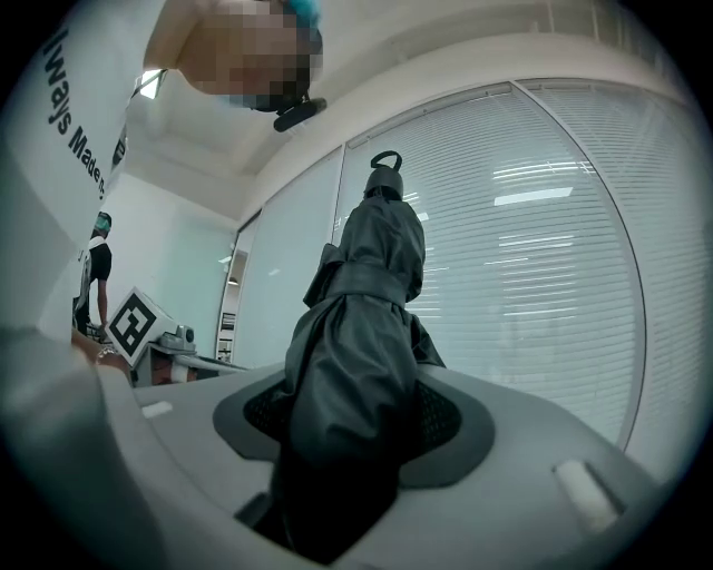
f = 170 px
> quick check: the spot at (314, 248) or the spot at (259, 252) closer to cam? Reply in plain English.
The spot at (314, 248), it seems.
> What is the depth value of the spot at (223, 173)? Reply in plain English.
Estimated at 2111 mm.
> Camera-to-spot at (435, 232) range? Reply in plain English.
Looks like 550 mm.
> Between the spot at (253, 169) and the spot at (456, 340), which is further from where the shot was taken? Reply in plain English.
My answer is the spot at (253, 169).
